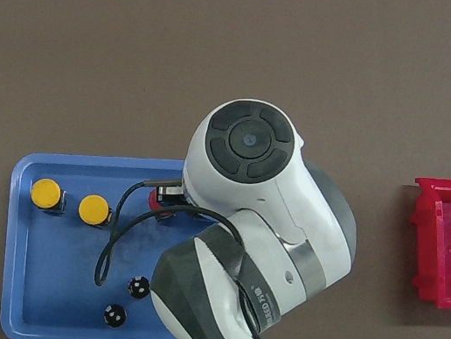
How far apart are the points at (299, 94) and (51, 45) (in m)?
0.37
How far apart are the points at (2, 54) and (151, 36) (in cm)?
22.3
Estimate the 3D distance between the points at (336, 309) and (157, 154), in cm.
33.6
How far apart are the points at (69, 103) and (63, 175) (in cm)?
10.9
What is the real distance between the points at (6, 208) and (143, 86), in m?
0.27
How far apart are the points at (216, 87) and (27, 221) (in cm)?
33.7
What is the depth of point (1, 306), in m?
0.82
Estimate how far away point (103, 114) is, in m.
0.88
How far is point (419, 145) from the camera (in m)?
0.87
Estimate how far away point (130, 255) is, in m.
0.85
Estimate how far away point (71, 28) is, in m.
0.89
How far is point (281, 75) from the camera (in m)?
0.88
